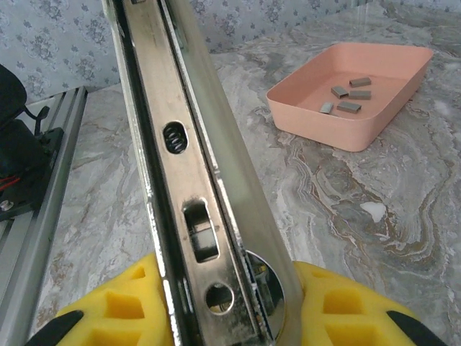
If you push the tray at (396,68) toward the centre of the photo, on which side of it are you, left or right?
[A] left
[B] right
[B]
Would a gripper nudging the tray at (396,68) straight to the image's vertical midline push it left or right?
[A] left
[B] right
[A]
